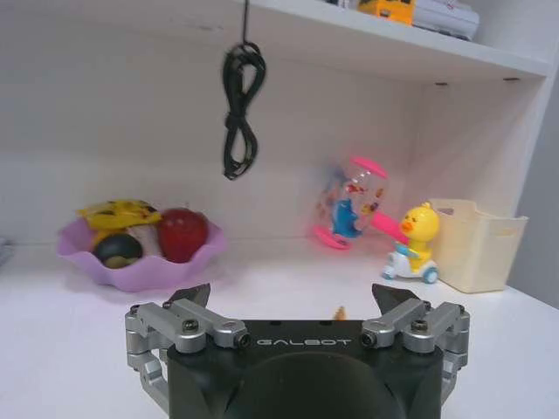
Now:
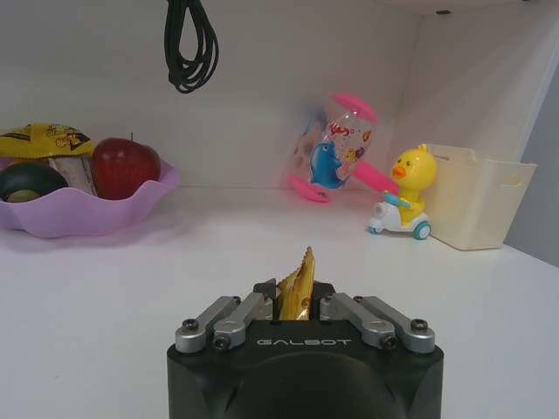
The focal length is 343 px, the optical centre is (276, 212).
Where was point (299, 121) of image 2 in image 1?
[320, 179]
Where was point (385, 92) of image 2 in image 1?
[395, 149]
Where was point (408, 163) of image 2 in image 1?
[414, 219]
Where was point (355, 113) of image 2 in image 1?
[368, 173]
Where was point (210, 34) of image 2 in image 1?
[255, 144]
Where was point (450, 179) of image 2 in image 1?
[452, 231]
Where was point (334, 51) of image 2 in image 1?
[349, 120]
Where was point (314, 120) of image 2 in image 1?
[334, 177]
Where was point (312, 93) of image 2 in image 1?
[331, 155]
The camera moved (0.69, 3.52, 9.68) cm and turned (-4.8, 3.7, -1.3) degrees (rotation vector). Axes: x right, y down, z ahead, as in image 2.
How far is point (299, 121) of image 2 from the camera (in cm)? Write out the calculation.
In image 1: (320, 179)
Lens distortion: small
Corrected for the turn = (320, 179) rotated by (4.8, -3.7, 1.3) degrees = (299, 151)
Disparity in y = 151 - 121 = 30 px
Pixels from centre = 151 - 212 = -61 px
Depth = (focal length * move down - pixels from centre * move ahead) / disparity = (343 * 3.52 - (-61) * 9.68) / 30 = (1207.36 - (-590.48)) / 30 = 1797.84 / 30 = 59.9 cm
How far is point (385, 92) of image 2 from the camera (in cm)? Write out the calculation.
In image 1: (395, 149)
Lens distortion: small
Corrected for the turn = (395, 149) rotated by (4.8, -3.7, 1.3) degrees = (374, 123)
Disparity in y = 123 - 92 = 31 px
Pixels from centre = 123 - 212 = -89 px
Depth = (focal length * move down - pixels from centre * move ahead) / disparity = (343 * 3.52 - (-89) * 9.68) / 31 = (1207.36 - (-861.52)) / 31 = 2068.88 / 31 = 66.7 cm
